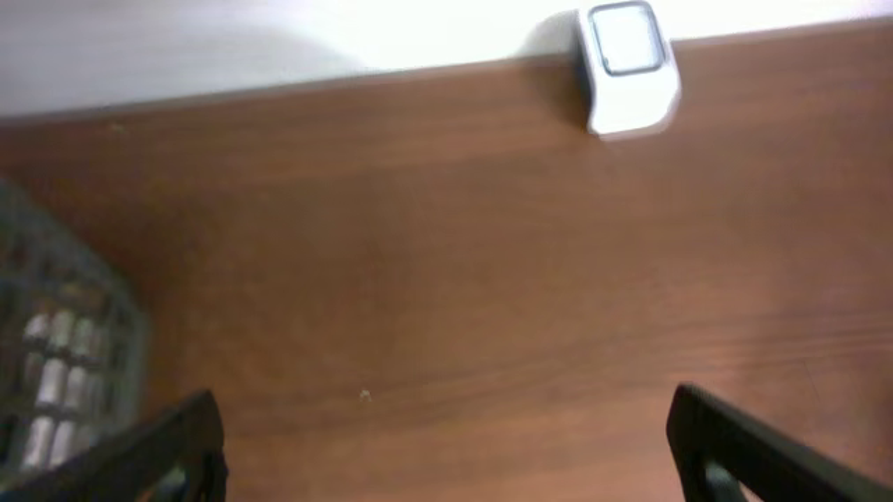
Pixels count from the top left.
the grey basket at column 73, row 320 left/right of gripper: Left.
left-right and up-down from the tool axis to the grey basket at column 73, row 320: 10 in left; 4 in down.
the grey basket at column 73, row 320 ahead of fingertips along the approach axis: 8 in.
